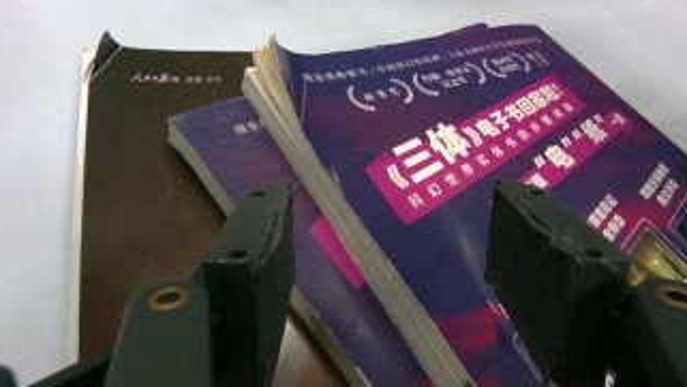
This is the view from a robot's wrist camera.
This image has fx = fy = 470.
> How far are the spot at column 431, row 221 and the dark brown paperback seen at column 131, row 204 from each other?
9.4 centimeters
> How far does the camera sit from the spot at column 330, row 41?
22.9 centimeters
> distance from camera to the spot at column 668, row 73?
29.9 centimeters
